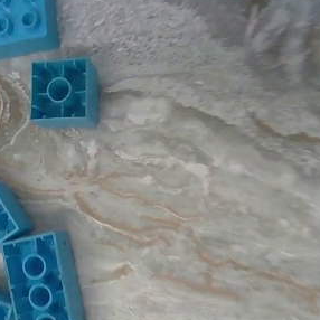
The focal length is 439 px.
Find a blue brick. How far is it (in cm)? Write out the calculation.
Location: (46, 293)
Endpoints: (11, 301), (79, 288)
Span in the image = sqrt((79 - 11)^2 + (301 - 288)^2) = 69 px
Physical span: about 3.7 cm
Depth = focal length * physical span / span in the image = 439 * 3.7 / 69 = 23.5 cm
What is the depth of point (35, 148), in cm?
25.4
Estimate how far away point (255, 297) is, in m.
0.226
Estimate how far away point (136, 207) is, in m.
0.240
